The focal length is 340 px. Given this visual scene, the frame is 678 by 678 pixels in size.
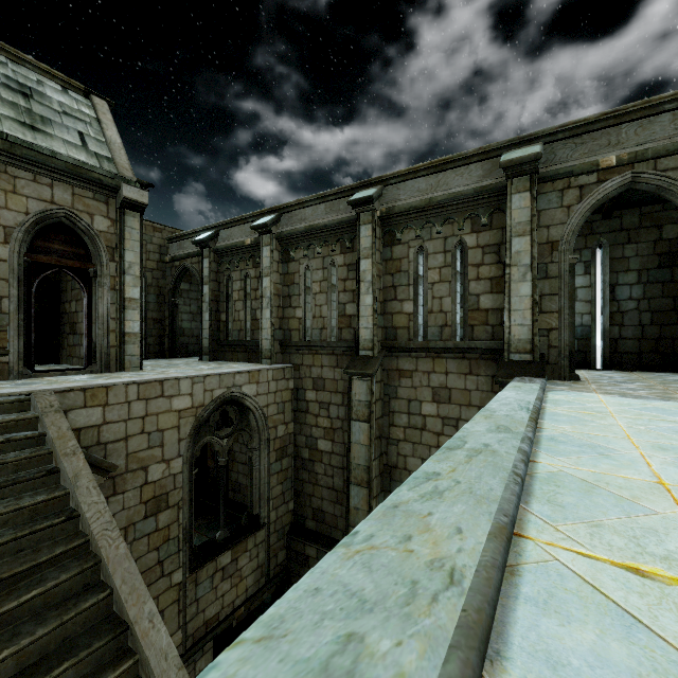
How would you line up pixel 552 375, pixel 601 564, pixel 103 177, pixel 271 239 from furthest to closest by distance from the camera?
pixel 271 239, pixel 103 177, pixel 552 375, pixel 601 564

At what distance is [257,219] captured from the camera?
38.6 feet

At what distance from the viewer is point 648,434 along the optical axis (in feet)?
9.93

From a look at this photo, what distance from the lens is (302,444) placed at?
35.4 feet

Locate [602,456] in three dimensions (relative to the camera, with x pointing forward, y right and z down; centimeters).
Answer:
(248, 192, 86)

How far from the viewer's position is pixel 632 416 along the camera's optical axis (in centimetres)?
372

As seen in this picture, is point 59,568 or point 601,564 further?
point 59,568

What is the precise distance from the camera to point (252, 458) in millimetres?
9844

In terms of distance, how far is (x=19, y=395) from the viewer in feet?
19.0

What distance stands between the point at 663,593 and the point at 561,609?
1.29 ft

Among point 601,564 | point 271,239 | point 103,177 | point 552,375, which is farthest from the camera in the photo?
point 271,239

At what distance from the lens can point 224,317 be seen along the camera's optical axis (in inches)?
508

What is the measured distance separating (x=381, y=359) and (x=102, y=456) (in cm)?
639

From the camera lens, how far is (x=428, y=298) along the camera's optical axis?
8.66 meters

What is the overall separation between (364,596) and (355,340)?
8.39m

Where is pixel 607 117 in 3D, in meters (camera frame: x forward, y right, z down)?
(6.54, 5.18, -4.28)

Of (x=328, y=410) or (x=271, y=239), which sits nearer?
(x=328, y=410)

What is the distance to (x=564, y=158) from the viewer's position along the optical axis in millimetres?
7039

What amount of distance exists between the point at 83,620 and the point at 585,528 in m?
5.10

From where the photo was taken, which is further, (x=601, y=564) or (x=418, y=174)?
(x=418, y=174)

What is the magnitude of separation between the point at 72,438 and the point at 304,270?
24.1 feet

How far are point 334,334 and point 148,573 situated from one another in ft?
23.6

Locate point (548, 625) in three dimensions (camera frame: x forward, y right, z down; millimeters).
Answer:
(1012, 624, 855)
